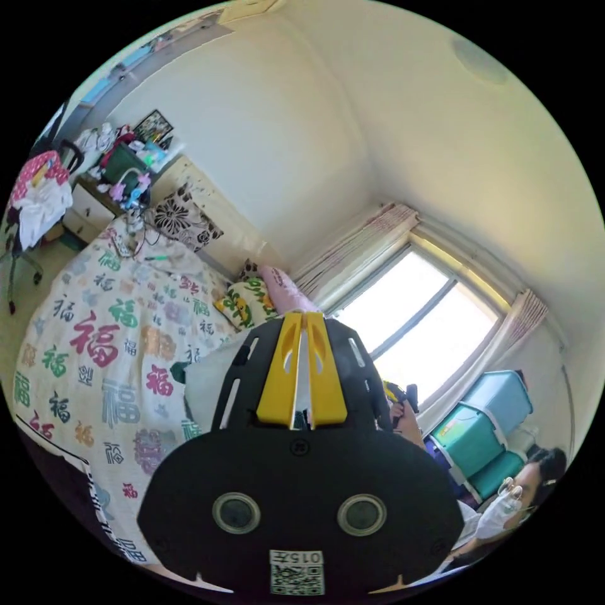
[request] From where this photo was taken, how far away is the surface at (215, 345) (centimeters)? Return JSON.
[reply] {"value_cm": 122.4}
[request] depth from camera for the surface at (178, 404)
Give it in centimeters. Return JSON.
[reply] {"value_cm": 65.9}
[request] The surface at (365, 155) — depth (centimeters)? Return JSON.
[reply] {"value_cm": 217.3}
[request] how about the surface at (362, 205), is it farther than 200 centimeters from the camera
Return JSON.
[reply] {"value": true}
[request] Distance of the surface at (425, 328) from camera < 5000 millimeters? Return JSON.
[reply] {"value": true}
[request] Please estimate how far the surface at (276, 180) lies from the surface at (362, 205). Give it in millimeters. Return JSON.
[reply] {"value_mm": 1701}
